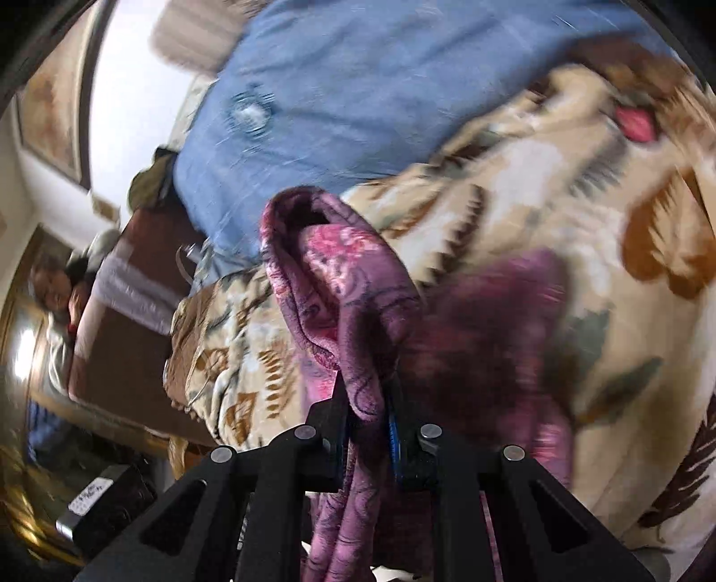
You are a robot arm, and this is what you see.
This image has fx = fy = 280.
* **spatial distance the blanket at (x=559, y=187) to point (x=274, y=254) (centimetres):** 23.0
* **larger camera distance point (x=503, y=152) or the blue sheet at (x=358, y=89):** blue sheet at (x=358, y=89)
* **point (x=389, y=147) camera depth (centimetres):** 37.3
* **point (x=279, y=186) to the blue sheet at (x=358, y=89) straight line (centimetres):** 28.0
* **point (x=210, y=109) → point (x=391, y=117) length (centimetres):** 44.8
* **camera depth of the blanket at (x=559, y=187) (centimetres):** 17.5
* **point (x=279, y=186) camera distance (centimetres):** 52.6
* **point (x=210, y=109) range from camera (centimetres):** 44.2
